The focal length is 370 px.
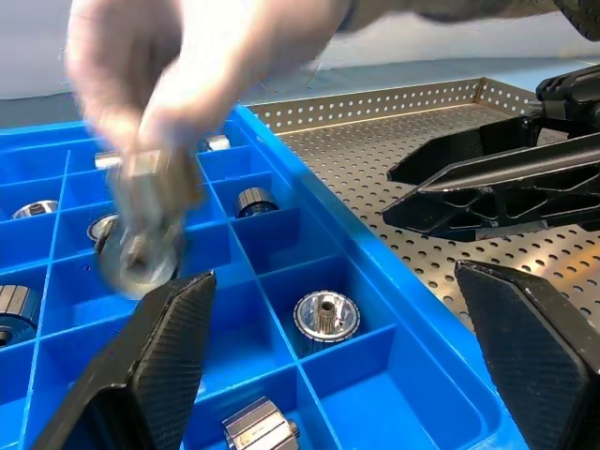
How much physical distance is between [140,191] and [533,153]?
121 millimetres

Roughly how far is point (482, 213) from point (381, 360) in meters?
0.097

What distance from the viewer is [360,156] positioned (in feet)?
1.409

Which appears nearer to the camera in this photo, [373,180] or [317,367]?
[317,367]

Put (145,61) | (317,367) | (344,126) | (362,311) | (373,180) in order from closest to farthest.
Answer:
1. (145,61)
2. (317,367)
3. (362,311)
4. (373,180)
5. (344,126)

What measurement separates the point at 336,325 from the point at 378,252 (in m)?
0.043

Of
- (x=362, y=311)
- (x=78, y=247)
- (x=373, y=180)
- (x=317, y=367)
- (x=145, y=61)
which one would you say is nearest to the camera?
(x=145, y=61)

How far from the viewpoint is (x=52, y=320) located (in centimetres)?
18.7

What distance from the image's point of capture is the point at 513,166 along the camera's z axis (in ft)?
0.364

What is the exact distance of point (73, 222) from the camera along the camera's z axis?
256 millimetres

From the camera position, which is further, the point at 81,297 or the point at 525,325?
the point at 81,297

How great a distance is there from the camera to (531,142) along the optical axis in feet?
0.589

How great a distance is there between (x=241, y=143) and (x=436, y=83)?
0.374m

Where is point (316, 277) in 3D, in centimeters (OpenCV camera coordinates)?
(0.9, 2.9, 21.8)

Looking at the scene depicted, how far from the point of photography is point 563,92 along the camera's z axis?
0.138m

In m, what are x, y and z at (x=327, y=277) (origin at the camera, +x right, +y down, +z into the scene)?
(0.016, 0.030, 0.221)

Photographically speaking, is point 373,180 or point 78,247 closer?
point 78,247

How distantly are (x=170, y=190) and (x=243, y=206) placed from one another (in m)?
0.152

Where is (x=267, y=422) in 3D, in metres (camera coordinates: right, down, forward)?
(-0.013, 0.075, 0.142)

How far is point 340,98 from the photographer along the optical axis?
1.699ft

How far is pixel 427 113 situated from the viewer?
560 millimetres

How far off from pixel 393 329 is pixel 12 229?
251mm

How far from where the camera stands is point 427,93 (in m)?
0.576
